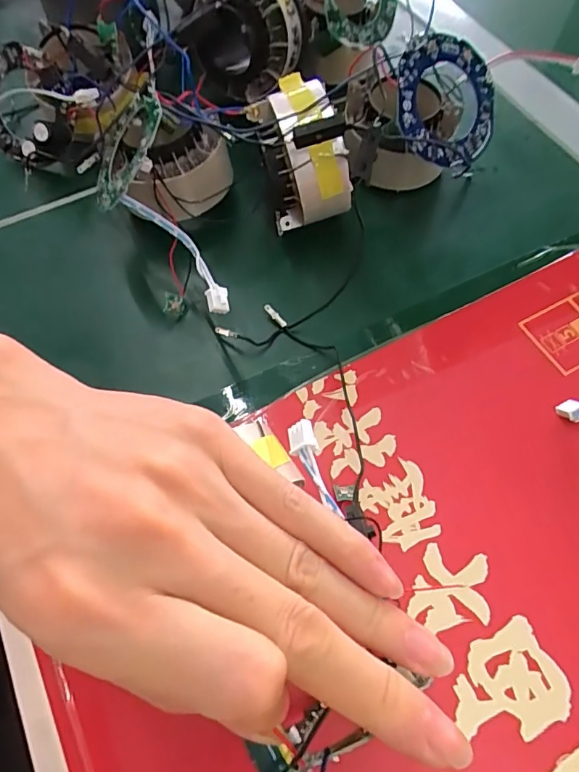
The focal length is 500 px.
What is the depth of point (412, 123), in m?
0.248
